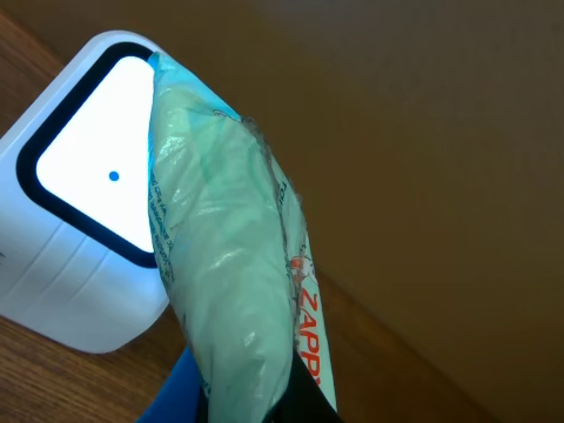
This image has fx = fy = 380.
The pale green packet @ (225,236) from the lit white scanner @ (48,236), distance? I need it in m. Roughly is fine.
0.09 metres
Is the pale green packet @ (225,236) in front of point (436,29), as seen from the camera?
Yes
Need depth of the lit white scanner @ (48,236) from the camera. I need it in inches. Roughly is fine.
5 inches
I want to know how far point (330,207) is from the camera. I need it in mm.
298 millimetres
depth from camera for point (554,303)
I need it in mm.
332 millimetres
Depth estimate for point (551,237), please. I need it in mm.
285 millimetres
